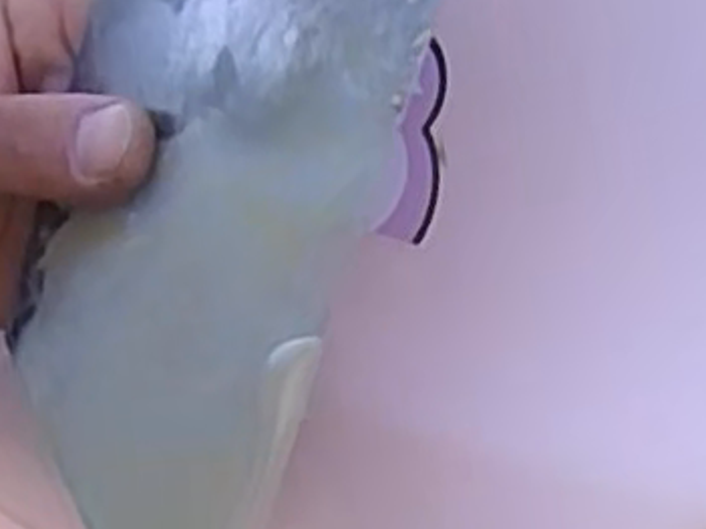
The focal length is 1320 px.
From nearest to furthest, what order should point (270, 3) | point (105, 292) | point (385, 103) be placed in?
point (385, 103) → point (270, 3) → point (105, 292)

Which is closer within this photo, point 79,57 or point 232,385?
point 232,385

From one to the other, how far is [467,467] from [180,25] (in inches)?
4.52

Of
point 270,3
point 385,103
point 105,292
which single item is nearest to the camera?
point 385,103

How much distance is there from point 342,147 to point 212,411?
6.0 cm

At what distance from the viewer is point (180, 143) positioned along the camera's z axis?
28.7cm

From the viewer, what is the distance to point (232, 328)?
10.40 inches

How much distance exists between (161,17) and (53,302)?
0.237ft

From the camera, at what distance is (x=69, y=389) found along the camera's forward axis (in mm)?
303

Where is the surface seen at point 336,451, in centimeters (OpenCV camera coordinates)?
(-0.4, 4.4, 30.8)

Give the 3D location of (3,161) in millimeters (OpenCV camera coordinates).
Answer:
(-75, -22, 293)

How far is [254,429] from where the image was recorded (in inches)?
10.05

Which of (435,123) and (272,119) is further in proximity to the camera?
(435,123)

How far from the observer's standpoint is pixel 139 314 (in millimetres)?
288

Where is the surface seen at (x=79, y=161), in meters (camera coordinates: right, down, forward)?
(-0.058, -0.022, 0.289)

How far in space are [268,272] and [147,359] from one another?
3.9cm

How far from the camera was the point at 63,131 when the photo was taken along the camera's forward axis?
0.29 meters

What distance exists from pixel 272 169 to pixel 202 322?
3.5cm

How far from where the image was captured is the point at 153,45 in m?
0.30

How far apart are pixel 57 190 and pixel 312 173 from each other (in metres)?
0.07

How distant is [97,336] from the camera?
0.982 ft

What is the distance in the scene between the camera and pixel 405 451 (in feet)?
0.97

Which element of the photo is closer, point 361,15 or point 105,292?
point 361,15
